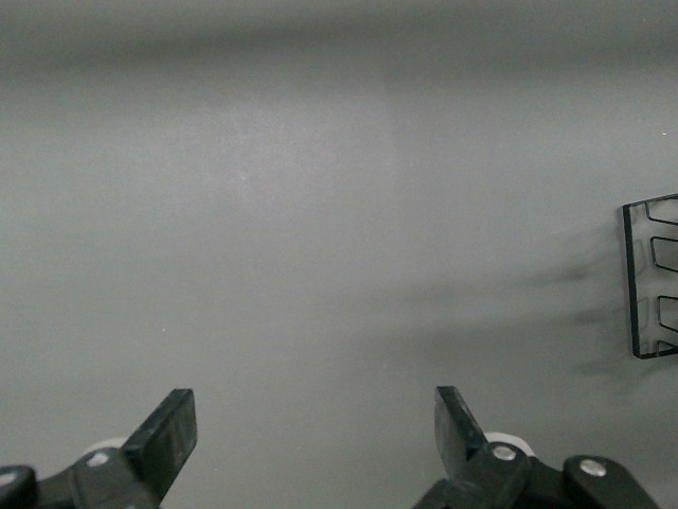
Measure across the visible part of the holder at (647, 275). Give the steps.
Physical size ≈ 23.1 cm
Opposite edges: (649, 199), (649, 357)
Size in the image = 357 − 199 = 158 px
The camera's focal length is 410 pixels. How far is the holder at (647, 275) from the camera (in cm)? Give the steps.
Distance = focal length × physical size / size in the image = 410 × 23.1 / 158 = 59.9 cm
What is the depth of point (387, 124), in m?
0.556
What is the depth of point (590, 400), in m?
0.609
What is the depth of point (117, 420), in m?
0.617
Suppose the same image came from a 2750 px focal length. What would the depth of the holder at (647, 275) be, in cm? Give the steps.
Distance = focal length × physical size / size in the image = 2750 × 23.1 / 158 = 402.1 cm
